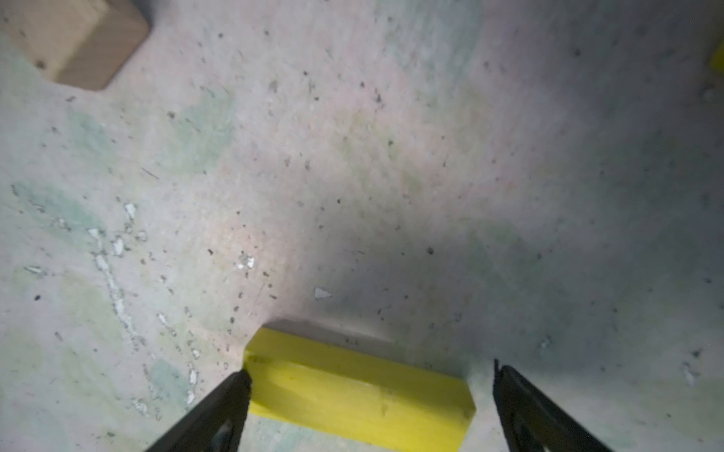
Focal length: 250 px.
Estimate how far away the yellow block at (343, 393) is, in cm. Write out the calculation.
True size: about 8.6 cm
Endpoints: (244, 367), (468, 426)
Size in pixels = sqrt((468 - 244)^2 + (426 - 367)^2) = 232 px
Distance = focal length * true size / size in pixels = 250 * 8.6 / 232 = 9.3 cm
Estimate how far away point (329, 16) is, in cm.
7.5
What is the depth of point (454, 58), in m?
0.076
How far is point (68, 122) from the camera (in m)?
0.089
